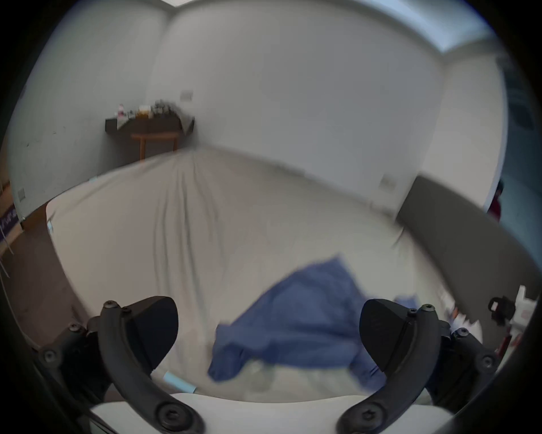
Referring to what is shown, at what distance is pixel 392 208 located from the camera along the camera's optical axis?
1318 millimetres

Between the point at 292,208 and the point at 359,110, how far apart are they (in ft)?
3.673

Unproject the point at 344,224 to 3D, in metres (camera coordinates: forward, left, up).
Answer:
(0.774, -0.374, -0.039)

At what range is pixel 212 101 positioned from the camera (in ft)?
4.143

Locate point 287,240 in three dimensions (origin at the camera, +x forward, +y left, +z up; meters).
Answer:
(0.530, -0.056, -0.078)

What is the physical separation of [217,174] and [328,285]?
75.8 centimetres

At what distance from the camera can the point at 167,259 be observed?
0.324 m

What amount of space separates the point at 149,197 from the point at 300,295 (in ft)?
1.959

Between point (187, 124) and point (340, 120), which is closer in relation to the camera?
point (340, 120)

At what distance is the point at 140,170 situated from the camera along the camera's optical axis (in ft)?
2.107

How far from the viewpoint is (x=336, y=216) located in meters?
0.829

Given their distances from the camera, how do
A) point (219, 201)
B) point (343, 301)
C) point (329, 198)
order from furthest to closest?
point (329, 198), point (219, 201), point (343, 301)

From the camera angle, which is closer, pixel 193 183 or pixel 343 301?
pixel 343 301

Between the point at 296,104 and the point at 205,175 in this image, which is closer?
the point at 205,175

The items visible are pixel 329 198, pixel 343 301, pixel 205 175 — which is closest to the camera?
pixel 343 301

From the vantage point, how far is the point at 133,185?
519 mm

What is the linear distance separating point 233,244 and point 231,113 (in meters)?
1.378

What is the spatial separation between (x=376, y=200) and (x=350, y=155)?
0.506 metres

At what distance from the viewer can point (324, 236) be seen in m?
0.618

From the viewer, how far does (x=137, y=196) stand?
1.542ft

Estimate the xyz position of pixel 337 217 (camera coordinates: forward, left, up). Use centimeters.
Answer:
(82.6, -35.9, -0.3)

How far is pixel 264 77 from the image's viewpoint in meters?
1.083

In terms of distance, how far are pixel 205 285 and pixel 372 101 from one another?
1652 millimetres
